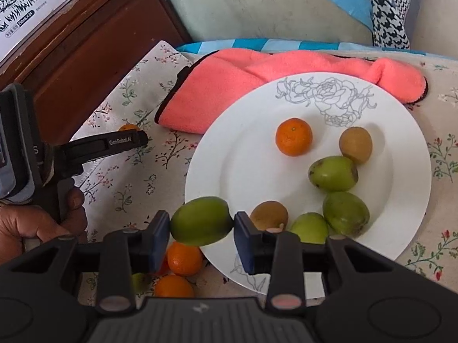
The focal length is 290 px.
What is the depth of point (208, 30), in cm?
47.0
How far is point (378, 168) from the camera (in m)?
0.20
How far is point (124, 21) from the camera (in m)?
0.41
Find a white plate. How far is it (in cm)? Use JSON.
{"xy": [237, 164], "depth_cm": 26.0}
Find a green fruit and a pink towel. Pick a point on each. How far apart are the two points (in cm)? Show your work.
Green fruit: pixel (203, 221), depth ≈ 13.2 cm
Pink towel: pixel (209, 87), depth ≈ 32.4 cm
Difference in the image plane ≈ 10.4 cm
Depth difference = 32.4 - 13.2 = 19.2 cm
Total distance = √(difference in the image plane² + depth difference²) = √(10.4² + 19.2²) = 21.8 cm
